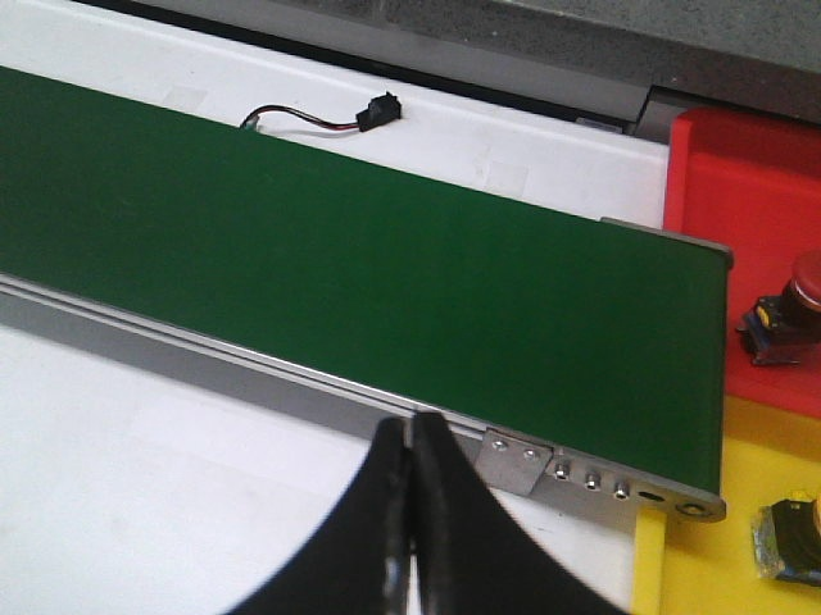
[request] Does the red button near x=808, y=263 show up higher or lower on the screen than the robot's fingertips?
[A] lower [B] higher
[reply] [B] higher
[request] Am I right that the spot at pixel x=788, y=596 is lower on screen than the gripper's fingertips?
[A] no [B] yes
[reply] [B] yes
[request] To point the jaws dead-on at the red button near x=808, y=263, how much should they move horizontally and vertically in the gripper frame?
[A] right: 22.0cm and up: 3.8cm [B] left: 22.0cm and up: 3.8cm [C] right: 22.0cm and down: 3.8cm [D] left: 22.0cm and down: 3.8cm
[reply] [C] right: 22.0cm and down: 3.8cm
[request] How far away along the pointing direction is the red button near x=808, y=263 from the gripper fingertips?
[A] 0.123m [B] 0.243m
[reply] [B] 0.243m
